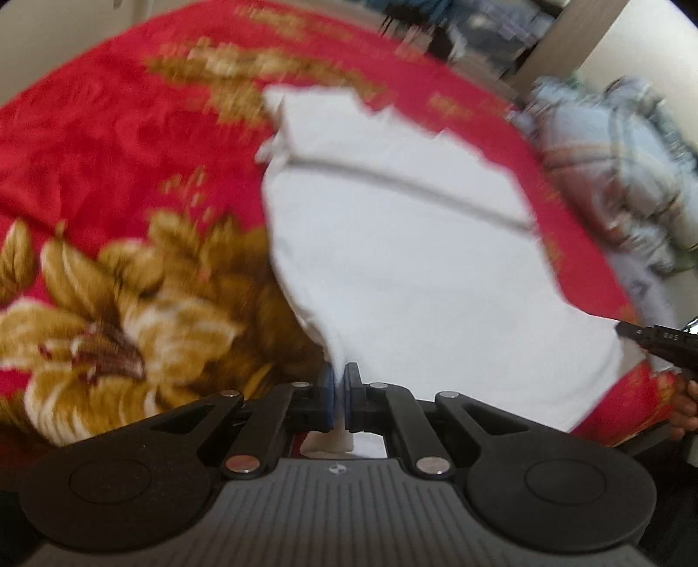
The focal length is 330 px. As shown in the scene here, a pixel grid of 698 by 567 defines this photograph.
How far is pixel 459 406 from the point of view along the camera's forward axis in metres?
0.087

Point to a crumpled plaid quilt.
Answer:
(611, 144)

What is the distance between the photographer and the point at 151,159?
267mm

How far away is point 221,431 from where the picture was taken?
75 mm

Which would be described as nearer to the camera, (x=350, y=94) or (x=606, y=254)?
(x=350, y=94)

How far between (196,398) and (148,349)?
4.7cm

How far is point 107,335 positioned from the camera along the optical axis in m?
0.181

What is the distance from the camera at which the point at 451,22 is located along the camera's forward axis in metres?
1.708

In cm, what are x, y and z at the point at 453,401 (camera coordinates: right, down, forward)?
(3.5, 3.4, 9.1)

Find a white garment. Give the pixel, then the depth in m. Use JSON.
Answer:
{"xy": [415, 262], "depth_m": 0.322}

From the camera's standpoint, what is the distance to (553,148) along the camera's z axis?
89.3 centimetres

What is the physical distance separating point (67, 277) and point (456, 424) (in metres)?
0.265

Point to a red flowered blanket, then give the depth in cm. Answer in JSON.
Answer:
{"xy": [109, 144], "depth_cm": 25.4}

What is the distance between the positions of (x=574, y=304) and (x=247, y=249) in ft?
1.811

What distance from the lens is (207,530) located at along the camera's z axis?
0.129 feet

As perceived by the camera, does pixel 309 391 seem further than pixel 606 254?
No

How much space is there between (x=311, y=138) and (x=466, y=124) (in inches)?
25.95

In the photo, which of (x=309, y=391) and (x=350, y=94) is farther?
(x=350, y=94)

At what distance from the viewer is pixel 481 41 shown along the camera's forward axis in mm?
1589

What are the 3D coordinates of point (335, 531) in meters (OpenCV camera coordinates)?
(-0.001, 0.039, 0.043)
